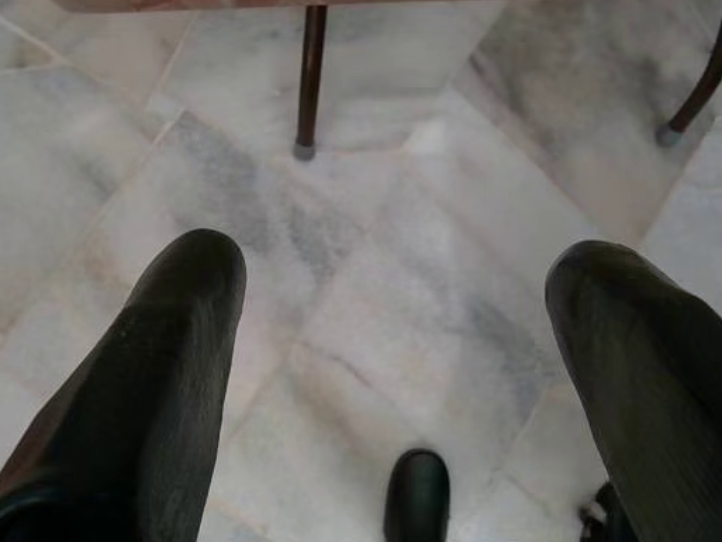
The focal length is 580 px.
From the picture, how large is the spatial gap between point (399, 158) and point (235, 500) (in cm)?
43.3

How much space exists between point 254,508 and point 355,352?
0.663 feet

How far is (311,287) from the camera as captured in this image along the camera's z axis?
2.150 ft

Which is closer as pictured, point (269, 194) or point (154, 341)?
point (154, 341)

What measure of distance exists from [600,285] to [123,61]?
72.0cm

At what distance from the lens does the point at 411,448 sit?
0.645 m

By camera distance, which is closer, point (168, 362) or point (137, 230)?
point (168, 362)

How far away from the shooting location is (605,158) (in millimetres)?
703

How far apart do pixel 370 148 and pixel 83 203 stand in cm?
34.4

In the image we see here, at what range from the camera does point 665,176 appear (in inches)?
27.86

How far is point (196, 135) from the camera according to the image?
0.667 meters

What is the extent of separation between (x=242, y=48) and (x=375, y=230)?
0.280 meters

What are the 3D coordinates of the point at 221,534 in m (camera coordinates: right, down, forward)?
(-0.152, 0.287, 0.622)

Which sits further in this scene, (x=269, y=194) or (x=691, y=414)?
(x=269, y=194)

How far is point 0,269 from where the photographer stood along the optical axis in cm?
63.6

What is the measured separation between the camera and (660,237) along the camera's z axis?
697 millimetres

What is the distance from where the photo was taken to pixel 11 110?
65.7 cm

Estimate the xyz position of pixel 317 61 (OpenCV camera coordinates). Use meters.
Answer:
(-0.046, -0.217, 0.573)

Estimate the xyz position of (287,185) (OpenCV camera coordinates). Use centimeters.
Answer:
(-8.8, -10.2, 66.7)

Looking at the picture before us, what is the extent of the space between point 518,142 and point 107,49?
20.50 inches

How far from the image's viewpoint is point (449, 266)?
0.672m
